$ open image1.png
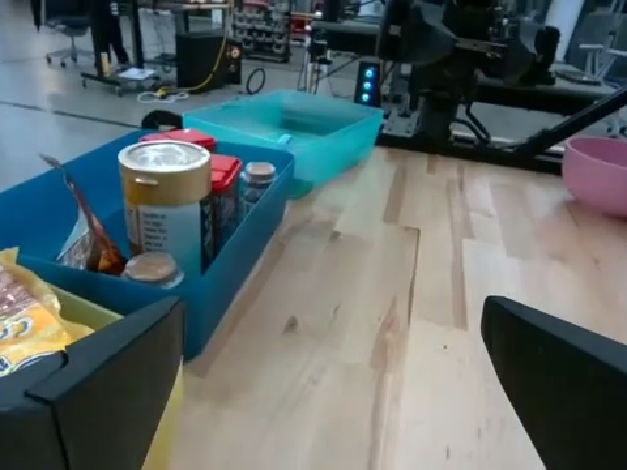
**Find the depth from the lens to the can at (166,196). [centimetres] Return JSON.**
{"value_cm": 26.3}

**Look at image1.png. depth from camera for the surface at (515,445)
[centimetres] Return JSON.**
{"value_cm": 24.2}

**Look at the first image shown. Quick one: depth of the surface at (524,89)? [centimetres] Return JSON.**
{"value_cm": 107.0}

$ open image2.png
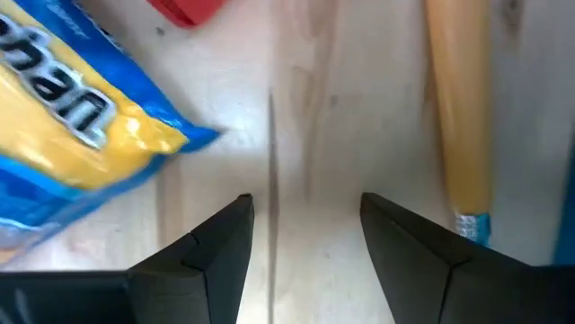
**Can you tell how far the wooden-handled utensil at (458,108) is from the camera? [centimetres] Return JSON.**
{"value_cm": 8.9}

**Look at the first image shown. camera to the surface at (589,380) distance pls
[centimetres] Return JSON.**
{"value_cm": 7.4}

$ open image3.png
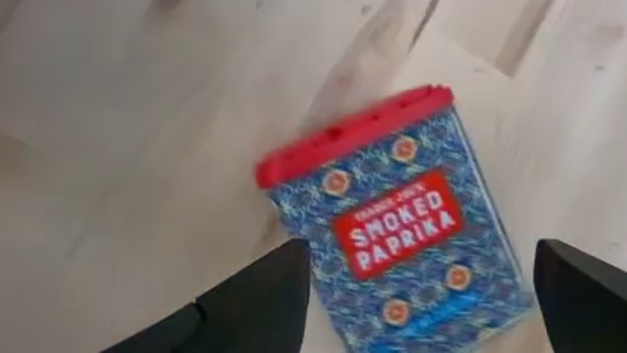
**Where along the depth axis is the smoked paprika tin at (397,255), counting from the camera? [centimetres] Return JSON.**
{"value_cm": 14.7}

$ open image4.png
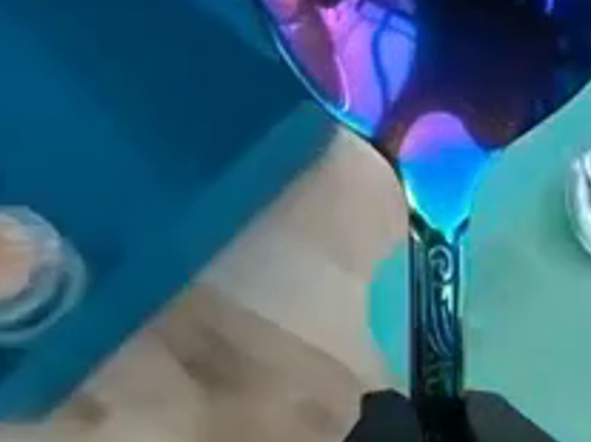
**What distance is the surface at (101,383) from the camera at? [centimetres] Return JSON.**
{"value_cm": 33.0}

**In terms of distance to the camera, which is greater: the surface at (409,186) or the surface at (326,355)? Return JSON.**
{"value": "surface at (326,355)"}

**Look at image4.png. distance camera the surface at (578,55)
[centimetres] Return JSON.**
{"value_cm": 9.5}

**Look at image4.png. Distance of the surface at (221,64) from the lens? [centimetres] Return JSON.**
{"value_cm": 37.6}

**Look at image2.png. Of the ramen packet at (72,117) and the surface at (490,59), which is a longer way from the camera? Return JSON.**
{"value": "surface at (490,59)"}

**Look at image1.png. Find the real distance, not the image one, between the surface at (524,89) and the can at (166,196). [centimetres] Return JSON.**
{"value_cm": 107.2}

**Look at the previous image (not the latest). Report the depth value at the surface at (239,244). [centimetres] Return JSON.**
{"value_cm": 18.5}

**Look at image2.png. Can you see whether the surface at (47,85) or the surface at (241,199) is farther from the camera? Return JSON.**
{"value": "surface at (241,199)"}

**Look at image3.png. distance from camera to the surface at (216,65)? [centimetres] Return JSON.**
{"value_cm": 18.1}

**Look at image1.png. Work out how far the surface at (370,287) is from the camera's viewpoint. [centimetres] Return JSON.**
{"value_cm": 36.2}

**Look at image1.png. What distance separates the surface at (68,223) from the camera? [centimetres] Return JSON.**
{"value_cm": 37.5}

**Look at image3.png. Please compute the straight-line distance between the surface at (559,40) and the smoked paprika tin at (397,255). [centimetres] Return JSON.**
{"value_cm": 12.5}

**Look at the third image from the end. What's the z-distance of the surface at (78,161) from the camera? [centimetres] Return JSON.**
{"value_cm": 7.4}

